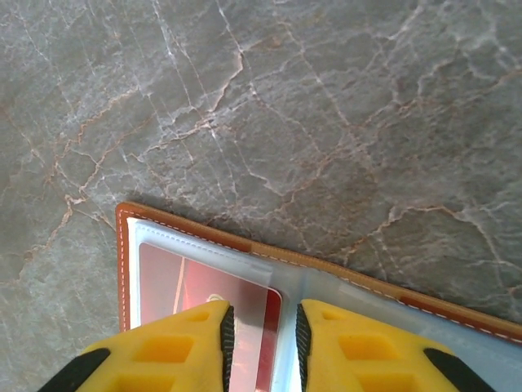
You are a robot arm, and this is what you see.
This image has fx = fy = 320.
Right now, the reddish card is 4 cm from the gripper tips.
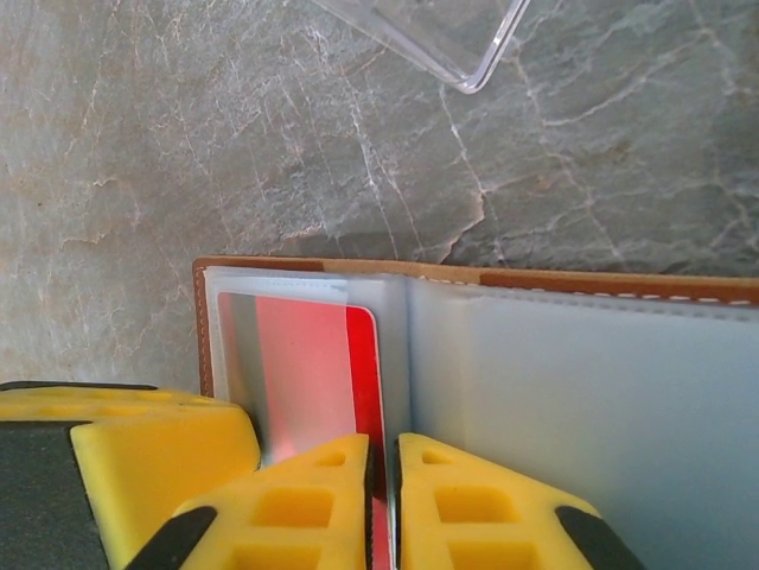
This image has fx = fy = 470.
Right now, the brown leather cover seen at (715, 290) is 6 cm from the gripper tips.
